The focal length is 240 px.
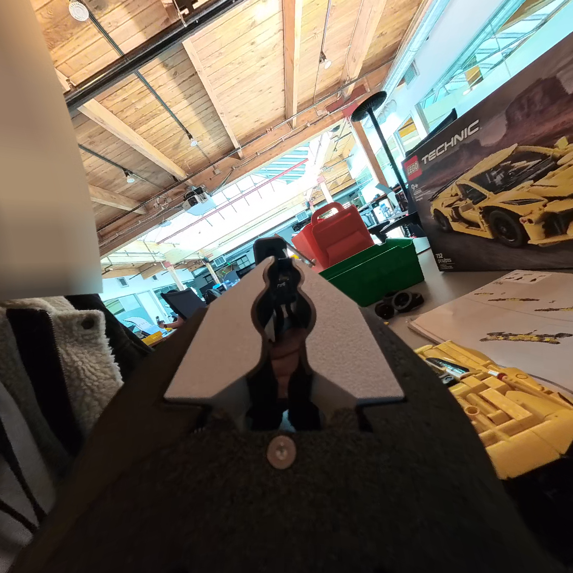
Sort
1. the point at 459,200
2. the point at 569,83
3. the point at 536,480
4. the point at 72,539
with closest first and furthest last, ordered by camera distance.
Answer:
the point at 72,539
the point at 536,480
the point at 569,83
the point at 459,200

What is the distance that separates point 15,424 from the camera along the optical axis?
0.702ft

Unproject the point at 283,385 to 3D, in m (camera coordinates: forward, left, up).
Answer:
(0.238, 0.003, -0.098)

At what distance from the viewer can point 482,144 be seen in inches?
14.20

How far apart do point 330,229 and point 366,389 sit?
1.105 m

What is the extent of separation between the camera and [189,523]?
4.1 centimetres

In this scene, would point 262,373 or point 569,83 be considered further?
point 569,83

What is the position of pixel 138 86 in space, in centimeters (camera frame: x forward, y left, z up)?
(284.1, 174.4, 235.8)

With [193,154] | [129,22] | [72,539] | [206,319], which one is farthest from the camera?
[193,154]

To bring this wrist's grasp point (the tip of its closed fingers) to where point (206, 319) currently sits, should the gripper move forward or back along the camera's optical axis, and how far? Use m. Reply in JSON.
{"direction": "back", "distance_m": 0.062}

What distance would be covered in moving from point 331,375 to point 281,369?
172mm

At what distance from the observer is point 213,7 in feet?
6.644

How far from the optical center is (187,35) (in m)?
2.119

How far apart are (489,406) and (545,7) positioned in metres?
5.773

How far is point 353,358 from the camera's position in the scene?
0.074 metres

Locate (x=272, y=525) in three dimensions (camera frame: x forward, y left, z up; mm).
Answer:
(40, 2, -40)

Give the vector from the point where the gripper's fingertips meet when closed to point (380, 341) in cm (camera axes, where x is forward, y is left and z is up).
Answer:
(-7.2, -3.2, -3.4)

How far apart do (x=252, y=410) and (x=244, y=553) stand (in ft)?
0.806

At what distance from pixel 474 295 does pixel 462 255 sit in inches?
5.21

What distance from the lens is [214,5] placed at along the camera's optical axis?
201.9 cm

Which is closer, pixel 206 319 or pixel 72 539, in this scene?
pixel 72 539

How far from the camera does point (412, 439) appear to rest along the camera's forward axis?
0.180ft

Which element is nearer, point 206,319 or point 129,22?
point 206,319

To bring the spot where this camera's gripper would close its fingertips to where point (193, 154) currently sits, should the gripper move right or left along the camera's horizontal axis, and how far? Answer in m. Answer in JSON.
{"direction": "left", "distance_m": 1.763}

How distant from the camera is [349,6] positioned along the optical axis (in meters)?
3.255

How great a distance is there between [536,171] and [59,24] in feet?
11.274

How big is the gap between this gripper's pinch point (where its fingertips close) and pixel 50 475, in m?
0.301
